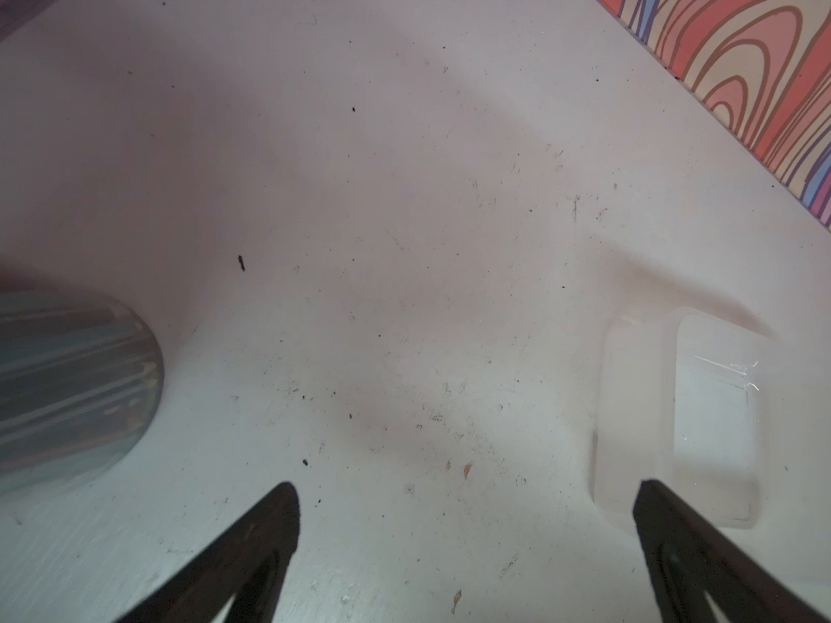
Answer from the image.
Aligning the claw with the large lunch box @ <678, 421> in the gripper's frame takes 16.8 cm right and 11.2 cm down.
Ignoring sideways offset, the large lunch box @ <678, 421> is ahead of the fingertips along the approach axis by 14.6 cm.
